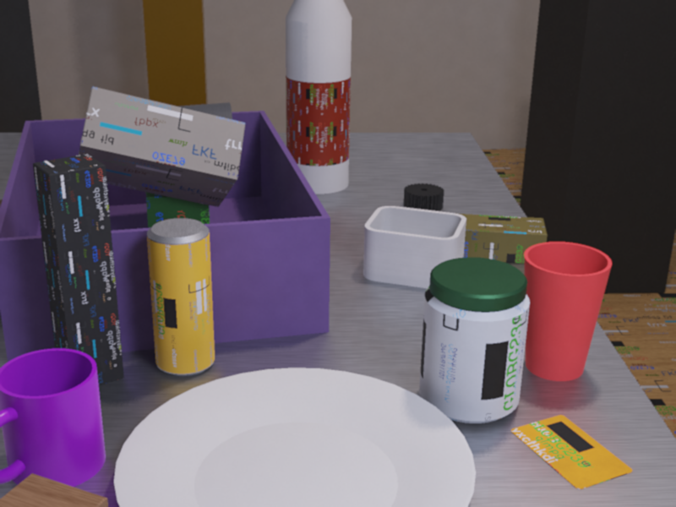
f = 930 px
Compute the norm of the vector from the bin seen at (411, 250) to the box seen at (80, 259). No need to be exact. It's about 37 centimetres.
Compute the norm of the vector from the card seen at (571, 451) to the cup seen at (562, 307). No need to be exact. It's about 13 centimetres.
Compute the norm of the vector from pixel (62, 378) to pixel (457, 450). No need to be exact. It's about 31 centimetres.
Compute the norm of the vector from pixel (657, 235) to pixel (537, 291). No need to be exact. It's about 175 centimetres.
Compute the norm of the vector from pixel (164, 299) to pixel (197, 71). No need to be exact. It's about 189 centimetres.
